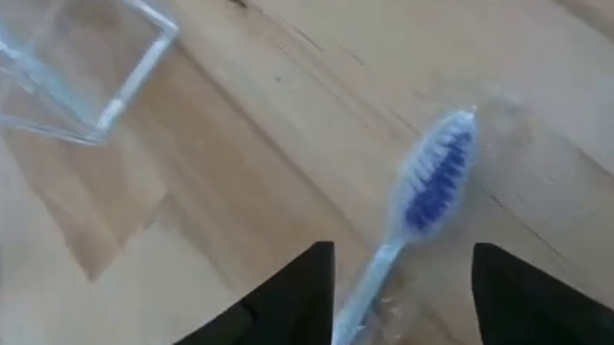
(1) Tell me the distance between the camera and the blue toothbrush at (x=429, y=187). Measure in mm. Format: JSON
Solution: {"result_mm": 116}
(2) Would you say the surface at (x=410, y=104) lies more than 71 millimetres from where the camera is? Format: JSON
Solution: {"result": true}
(3) In three-dimensional space, how far apart are the blue toothbrush at (x=429, y=187) and the surface at (x=187, y=141)? Measure in mm. Format: JSON
Solution: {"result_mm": 81}
(4) Which sits in front relative to the camera, the surface at (x=292, y=338) or the surface at (x=386, y=165)? Format: JSON
Solution: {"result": "surface at (x=292, y=338)"}
(5) What's the distance to the surface at (x=601, y=138) from the camera position? Measure in mm. Format: JSON
Solution: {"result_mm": 104}
(6) I'm trying to figure out if the surface at (x=187, y=141) or the surface at (x=582, y=322) is closer to the camera. Which? Format: JSON
Solution: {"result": "surface at (x=582, y=322)"}
(7) Range to the surface at (x=454, y=27)? Measure in mm. Format: JSON
Solution: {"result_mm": 124}
